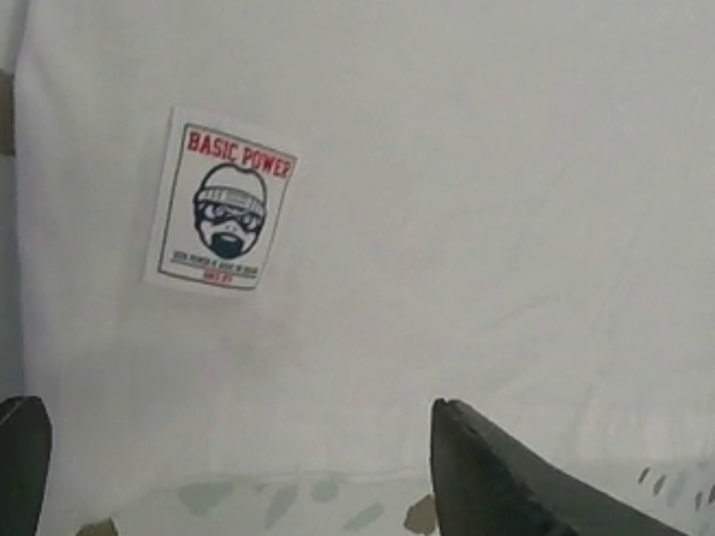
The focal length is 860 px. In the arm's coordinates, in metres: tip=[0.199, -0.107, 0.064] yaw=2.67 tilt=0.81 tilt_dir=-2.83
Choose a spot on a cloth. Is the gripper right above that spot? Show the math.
Cloth: at (563, 73)
Spot straight below the gripper: (83, 313)
Gap right in the image: about 0.172 m
Gap up in the image: about 0.047 m
Image right, in the arm's axes = (cos(yaw), sin(yaw)) = (cos(2.67), sin(2.67)) = (-0.891, 0.454)
Image up, in the arm's axes = (-sin(yaw), cos(yaw)) = (-0.454, -0.891)
Move = gap right * image right + gap up * image up = 0.172 * (-0.891, 0.454) + 0.047 * (-0.454, -0.891) = (-0.175, 0.036) m
New position = tip + move = (0.199, -0.107) + (-0.175, 0.036) = (0.024, -0.071) m
Length of the move = sqrt((-0.175)^2 + 0.036^2) = 0.179 m
Lined up (within 0.02 m)? 0.179 >= 0.02, so no
